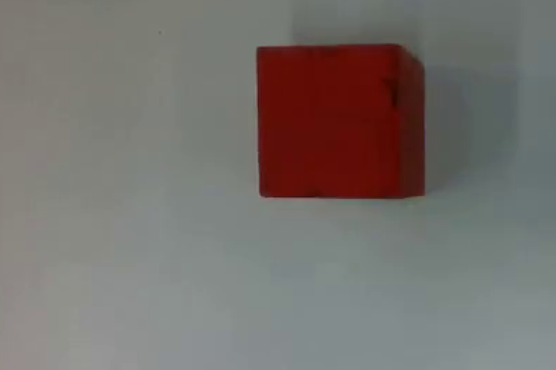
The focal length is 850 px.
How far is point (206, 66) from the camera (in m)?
0.335
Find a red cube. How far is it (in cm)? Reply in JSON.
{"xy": [340, 117], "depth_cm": 27.2}
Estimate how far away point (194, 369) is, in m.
0.343
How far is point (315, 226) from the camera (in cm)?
32.8
